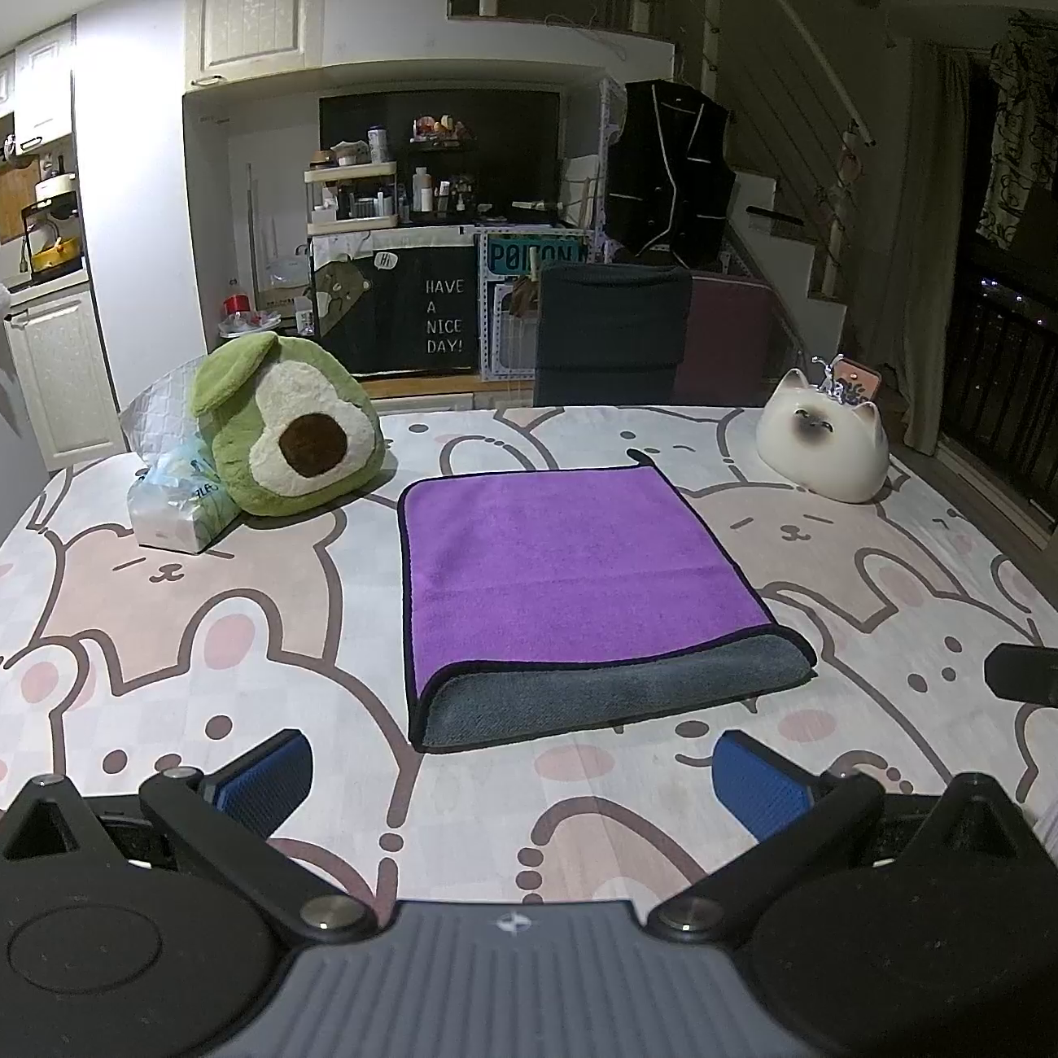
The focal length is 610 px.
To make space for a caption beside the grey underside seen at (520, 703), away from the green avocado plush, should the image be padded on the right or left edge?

right

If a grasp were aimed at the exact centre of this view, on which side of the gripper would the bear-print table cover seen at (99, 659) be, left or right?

left

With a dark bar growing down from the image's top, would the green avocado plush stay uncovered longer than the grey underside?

no

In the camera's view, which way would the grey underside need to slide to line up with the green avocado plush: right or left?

left

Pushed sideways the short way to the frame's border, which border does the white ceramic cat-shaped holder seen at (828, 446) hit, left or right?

right

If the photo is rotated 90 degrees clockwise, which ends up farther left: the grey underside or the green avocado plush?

the grey underside

